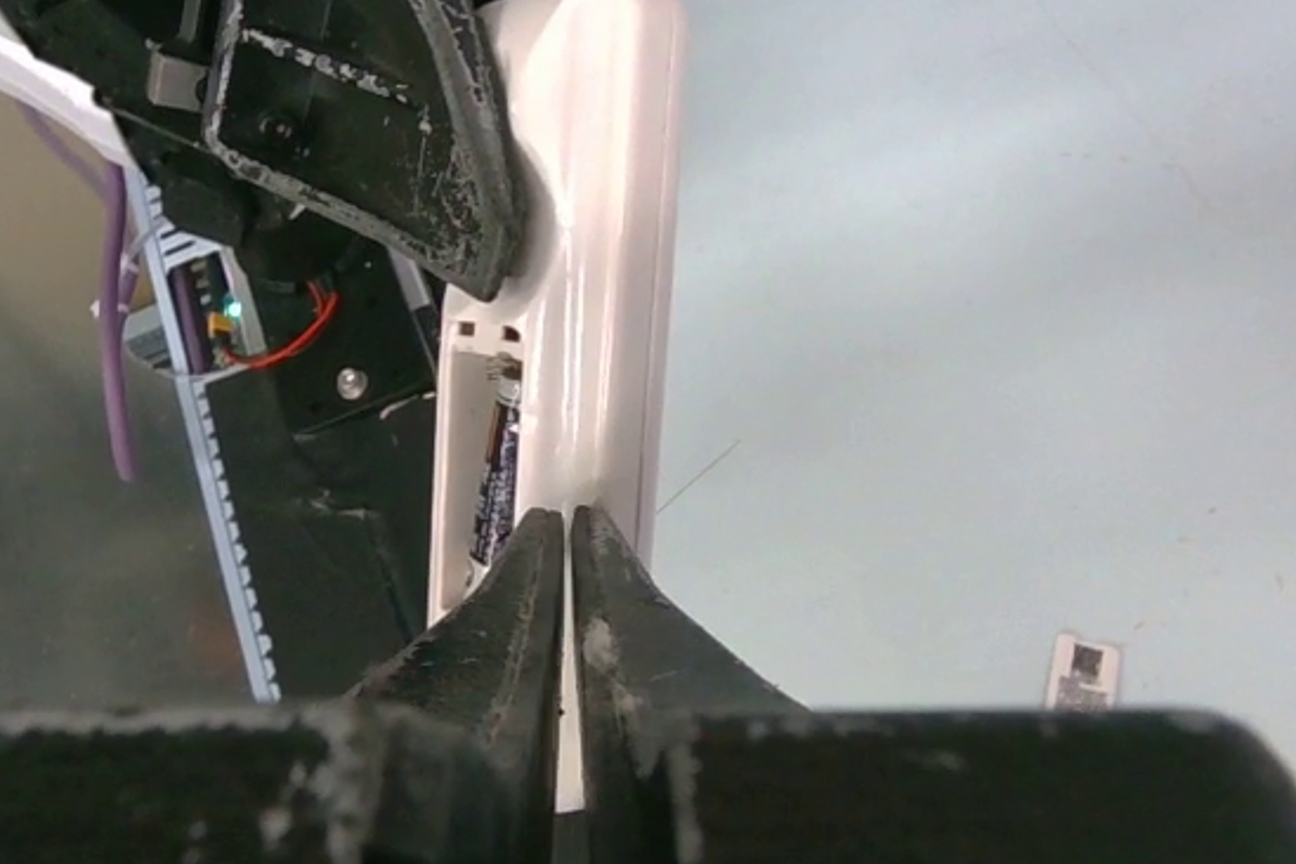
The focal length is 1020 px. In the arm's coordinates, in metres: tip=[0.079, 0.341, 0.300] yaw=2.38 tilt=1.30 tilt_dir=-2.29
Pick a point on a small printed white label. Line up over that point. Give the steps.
Small printed white label: pixel (1087, 659)
Where the gripper would land: (677, 738)
Gap right in the picture ≈ 0.161 m
Gap up in the picture ≈ 0.027 m
Picture right, in the arm's axes = (cos(yaw), sin(yaw)) = (cos(2.38), sin(2.38)) = (-0.724, 0.690)
Picture up, in the arm's axes = (-sin(yaw), cos(yaw)) = (-0.690, -0.724)
Move = gap right × picture right + gap up × picture up = 0.161 × (-0.724, 0.690) + 0.027 × (-0.690, -0.724) = (-0.135, 0.092) m
Goal = tip + move = (0.079, 0.341) + (-0.135, 0.092) = (-0.056, 0.433) m
Distance to move = √((-0.135)² + 0.092²) = 0.163 m
Lined up before the move (within 0.02 m)? 0.163 ≥ 0.02, so no
